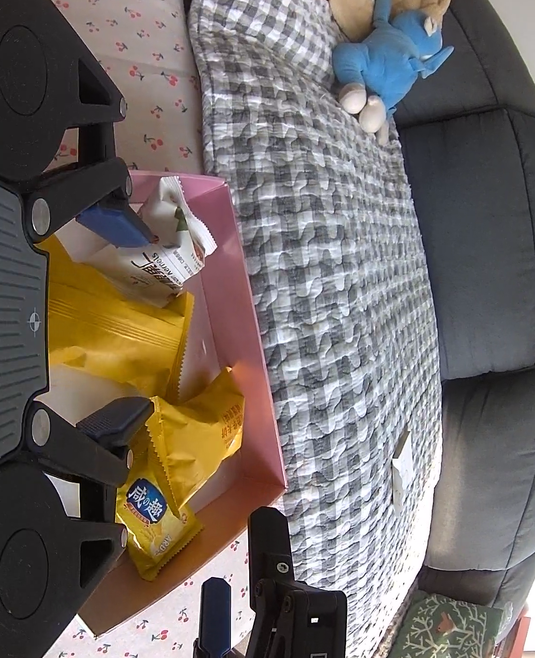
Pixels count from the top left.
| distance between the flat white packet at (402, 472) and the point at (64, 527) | 18 inches |
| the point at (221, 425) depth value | 8 inches |
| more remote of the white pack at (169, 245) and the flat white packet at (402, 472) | the flat white packet |
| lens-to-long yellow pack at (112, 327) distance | 6 inches |
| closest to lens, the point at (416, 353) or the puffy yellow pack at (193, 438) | the puffy yellow pack at (193, 438) |
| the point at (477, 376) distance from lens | 29 inches |
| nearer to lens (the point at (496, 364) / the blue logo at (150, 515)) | the blue logo at (150, 515) |
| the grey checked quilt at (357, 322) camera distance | 14 inches |
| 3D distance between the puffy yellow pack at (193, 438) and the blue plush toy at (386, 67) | 24 inches |
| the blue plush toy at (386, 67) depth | 18 inches |
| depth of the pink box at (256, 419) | 11 inches |
